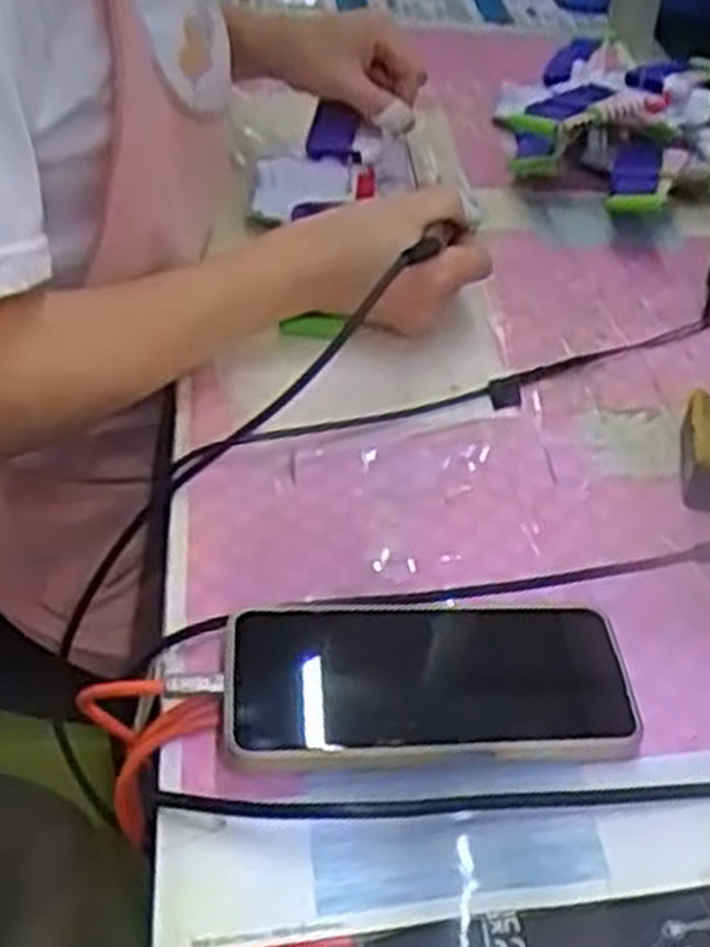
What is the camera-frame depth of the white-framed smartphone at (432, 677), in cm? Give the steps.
Edge pixels: (222, 687), (630, 685)
True size across the line of sight ≈ 16.9 cm
Size in the image = √((630 − 222)² + (687 − 685)²) = 408 px
Focal length ≈ 1120 px
Depth = focal length × true size ÷ size in the image = 1120 × 16.9 ÷ 408 = 46.4 cm
